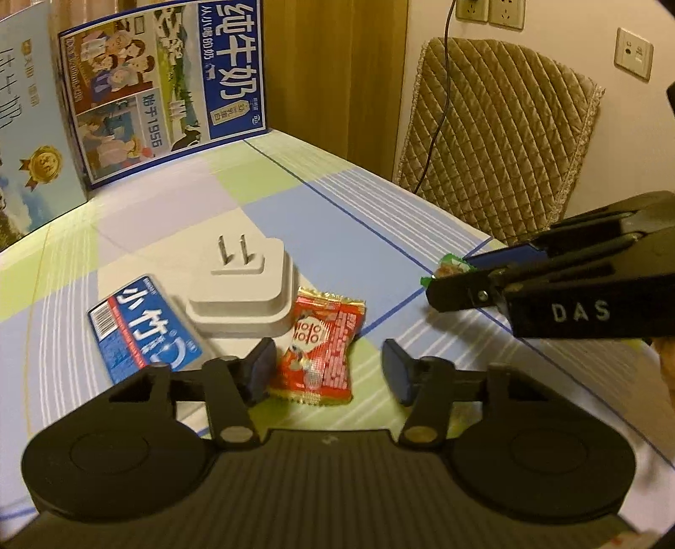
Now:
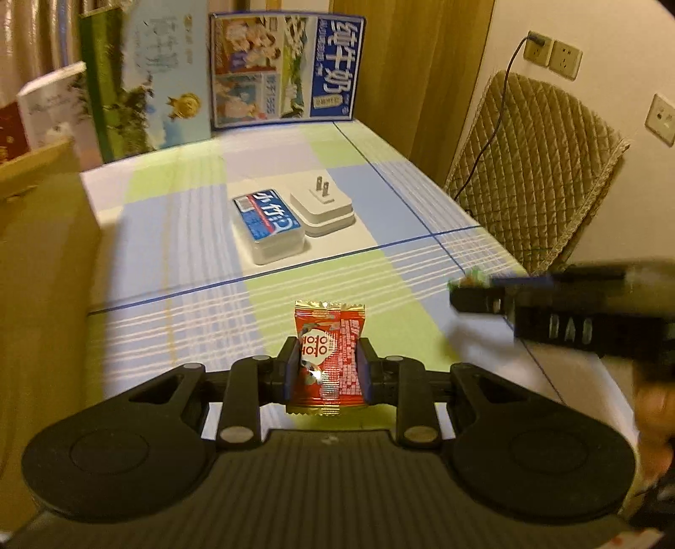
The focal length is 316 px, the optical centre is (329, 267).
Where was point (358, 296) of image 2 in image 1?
hidden
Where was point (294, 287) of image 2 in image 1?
hidden
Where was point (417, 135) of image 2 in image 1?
[350, 135]
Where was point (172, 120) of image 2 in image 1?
[31, 189]
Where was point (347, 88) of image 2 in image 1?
[252, 88]
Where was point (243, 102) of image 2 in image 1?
[119, 141]
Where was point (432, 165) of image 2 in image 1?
[375, 168]
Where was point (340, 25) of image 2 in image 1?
[229, 8]
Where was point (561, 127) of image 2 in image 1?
[522, 86]
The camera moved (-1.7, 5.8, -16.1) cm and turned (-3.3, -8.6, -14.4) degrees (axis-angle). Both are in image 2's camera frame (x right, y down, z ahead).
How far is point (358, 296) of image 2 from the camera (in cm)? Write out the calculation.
Match in image 1: hidden, so can't triangulate
Depth by eye ~ 29.1 cm
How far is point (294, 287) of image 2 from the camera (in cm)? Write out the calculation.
Match in image 1: hidden, so can't triangulate
Depth by eye ~ 29.2 cm
